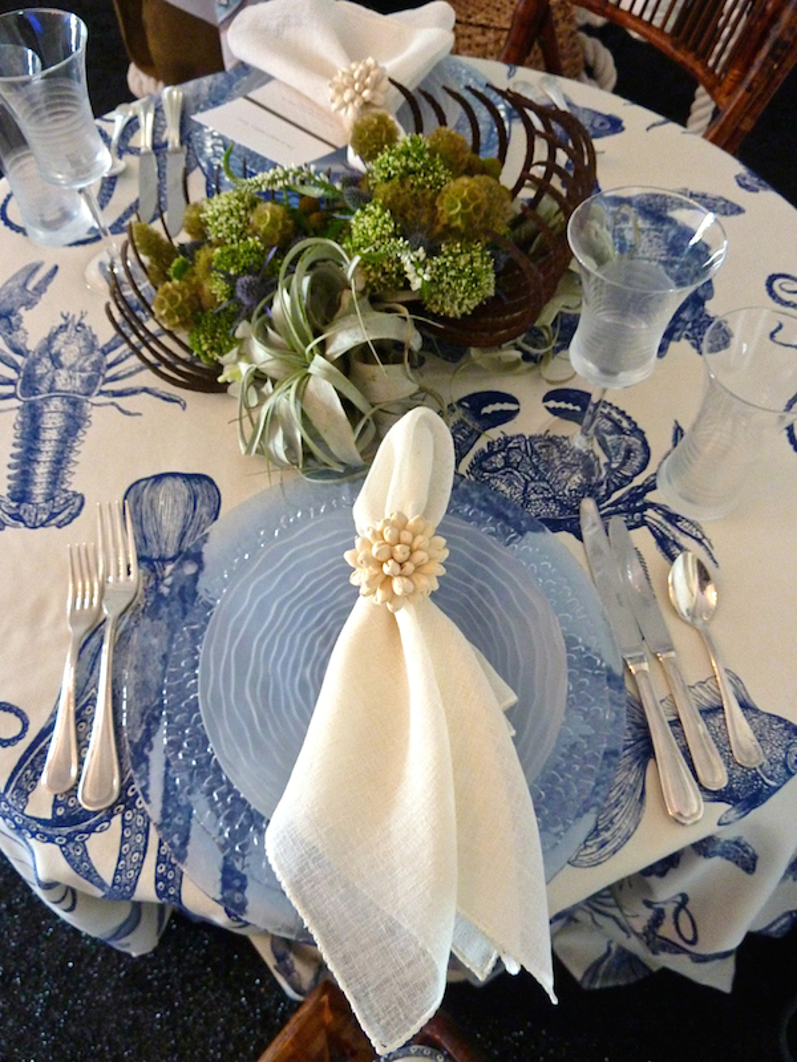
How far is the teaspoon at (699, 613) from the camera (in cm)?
51.8
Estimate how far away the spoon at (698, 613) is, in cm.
51.8
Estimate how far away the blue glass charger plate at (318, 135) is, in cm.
79.1
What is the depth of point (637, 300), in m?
0.478
